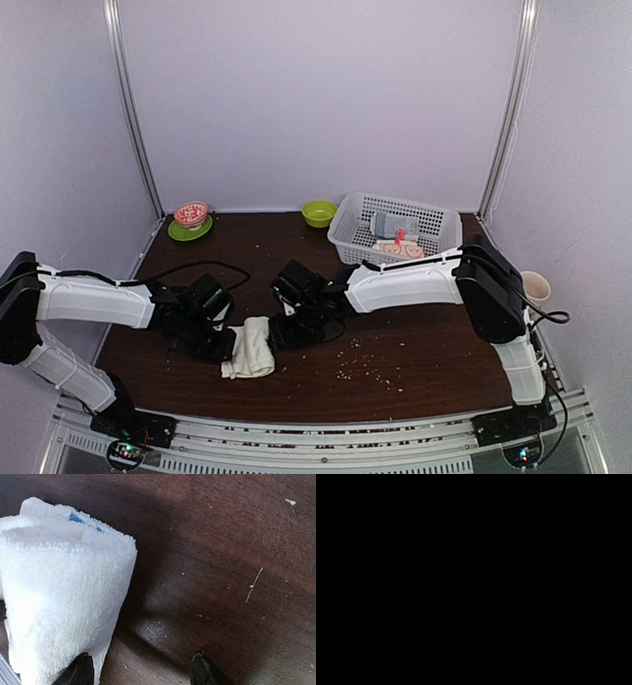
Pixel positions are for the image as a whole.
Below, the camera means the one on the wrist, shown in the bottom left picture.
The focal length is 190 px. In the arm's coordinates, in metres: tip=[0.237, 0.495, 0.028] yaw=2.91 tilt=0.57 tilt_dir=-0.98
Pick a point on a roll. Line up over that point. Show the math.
Roll: at (62, 595)
Spot straight below the gripper: (150, 651)
Offset right in the picture ≈ -0.017 m
Offset up in the picture ≈ 0.042 m
Picture right, in the arm's axes = (cos(yaw), sin(yaw)) = (cos(2.91), sin(2.91)) = (-0.973, 0.230)
Picture up, in the arm's axes = (-sin(yaw), cos(yaw)) = (-0.230, -0.973)
Move = offset right * picture right + offset up * picture up = -0.017 * (-0.973, 0.230) + 0.042 * (-0.230, -0.973) = (0.007, -0.045) m
Goal = tip + move = (0.237, 0.495) + (0.007, -0.045) = (0.244, 0.450) m
Distance to move = sqrt(0.007^2 + (-0.045)^2) = 0.046 m
Already lined up (within 0.02 m)? 0.046 >= 0.02, so no
